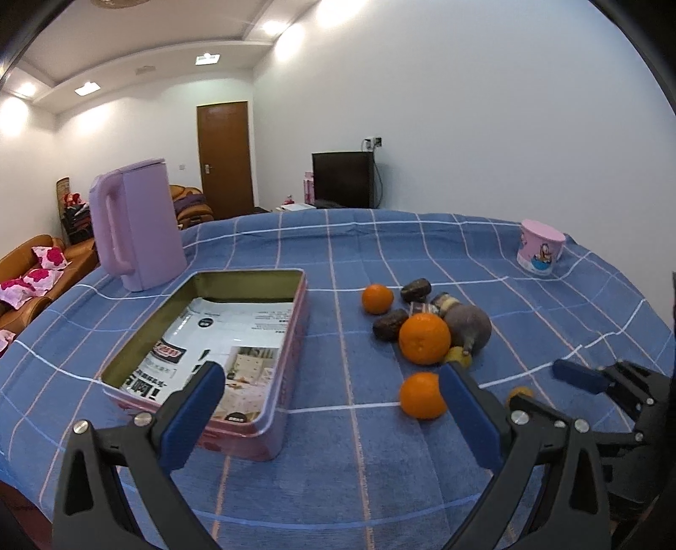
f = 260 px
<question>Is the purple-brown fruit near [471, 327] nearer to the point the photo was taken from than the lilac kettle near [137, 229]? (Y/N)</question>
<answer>Y</answer>
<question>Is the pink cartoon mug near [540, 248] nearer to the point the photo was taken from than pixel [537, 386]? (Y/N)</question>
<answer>N</answer>
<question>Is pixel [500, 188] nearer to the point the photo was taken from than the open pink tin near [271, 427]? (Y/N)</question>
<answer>N</answer>
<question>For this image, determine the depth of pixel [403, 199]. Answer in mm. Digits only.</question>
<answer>1561</answer>
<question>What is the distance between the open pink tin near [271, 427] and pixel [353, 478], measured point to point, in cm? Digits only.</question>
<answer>6.2</answer>
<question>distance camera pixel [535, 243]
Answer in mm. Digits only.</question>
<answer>361</answer>
